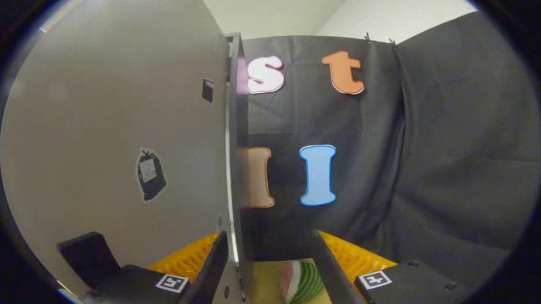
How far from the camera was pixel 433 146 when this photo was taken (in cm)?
55.7

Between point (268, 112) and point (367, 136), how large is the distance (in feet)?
1.514

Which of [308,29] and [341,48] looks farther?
[308,29]

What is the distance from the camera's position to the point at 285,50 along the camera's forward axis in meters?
0.814

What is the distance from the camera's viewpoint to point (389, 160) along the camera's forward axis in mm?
761

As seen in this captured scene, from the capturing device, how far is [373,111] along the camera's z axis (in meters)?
0.752

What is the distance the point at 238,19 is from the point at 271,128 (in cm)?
175.6

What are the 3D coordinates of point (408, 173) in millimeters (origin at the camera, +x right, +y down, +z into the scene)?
(627, 103, 689)

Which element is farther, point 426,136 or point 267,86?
point 267,86

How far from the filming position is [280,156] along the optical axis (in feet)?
2.747

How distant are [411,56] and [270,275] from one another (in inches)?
53.55

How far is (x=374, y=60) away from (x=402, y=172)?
0.637 metres

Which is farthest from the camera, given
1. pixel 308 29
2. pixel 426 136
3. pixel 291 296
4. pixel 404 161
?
pixel 308 29

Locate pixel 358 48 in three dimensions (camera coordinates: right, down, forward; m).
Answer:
(0.440, -0.613, 0.752)

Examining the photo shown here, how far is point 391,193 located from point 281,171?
1.844 ft

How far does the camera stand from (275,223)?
856 millimetres

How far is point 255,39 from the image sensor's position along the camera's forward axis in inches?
33.24

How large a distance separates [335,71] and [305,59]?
0.156 m

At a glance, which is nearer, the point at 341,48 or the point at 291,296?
the point at 291,296

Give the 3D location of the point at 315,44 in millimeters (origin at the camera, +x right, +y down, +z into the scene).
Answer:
(224, -626, 790)

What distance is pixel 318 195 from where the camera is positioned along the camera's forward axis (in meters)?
0.818

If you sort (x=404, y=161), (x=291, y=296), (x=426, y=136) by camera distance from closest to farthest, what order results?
(x=291, y=296), (x=426, y=136), (x=404, y=161)

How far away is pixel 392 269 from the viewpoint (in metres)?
0.061
